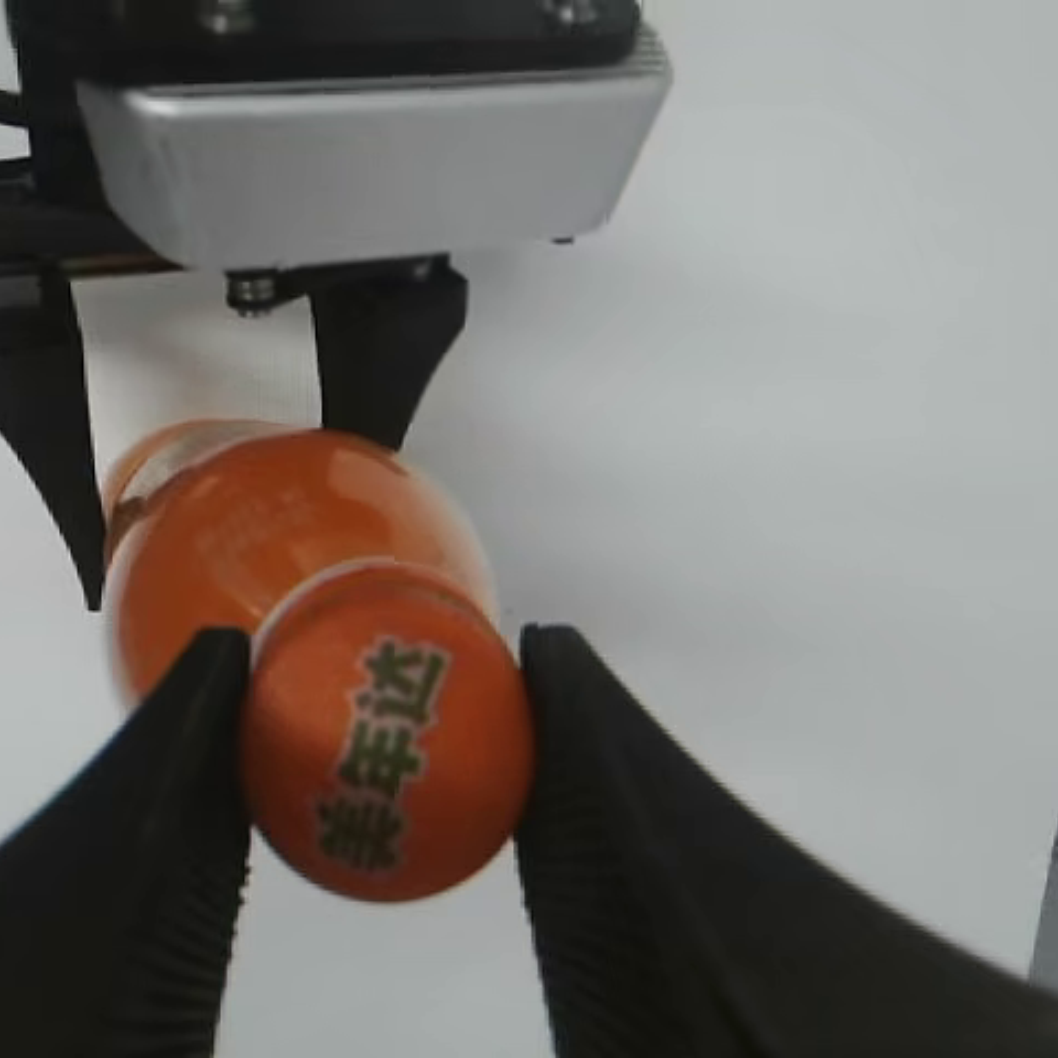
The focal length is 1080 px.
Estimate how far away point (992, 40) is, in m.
0.393
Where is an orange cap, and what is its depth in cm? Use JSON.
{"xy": [386, 721], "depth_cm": 9.4}
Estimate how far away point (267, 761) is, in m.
0.099
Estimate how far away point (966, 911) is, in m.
0.418
